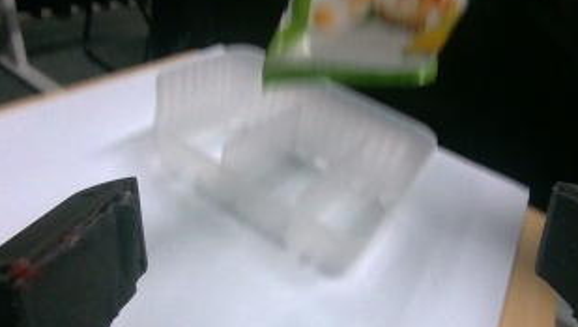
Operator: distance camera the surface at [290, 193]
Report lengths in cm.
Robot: 40.4 centimetres.
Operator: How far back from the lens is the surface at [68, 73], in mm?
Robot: 1740 millimetres.
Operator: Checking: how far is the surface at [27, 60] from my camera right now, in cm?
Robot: 175.5 centimetres.
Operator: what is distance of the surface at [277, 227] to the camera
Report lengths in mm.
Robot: 337 millimetres.
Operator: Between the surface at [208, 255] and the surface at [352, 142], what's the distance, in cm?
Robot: 18.6 centimetres.
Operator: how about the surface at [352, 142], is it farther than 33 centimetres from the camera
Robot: Yes.
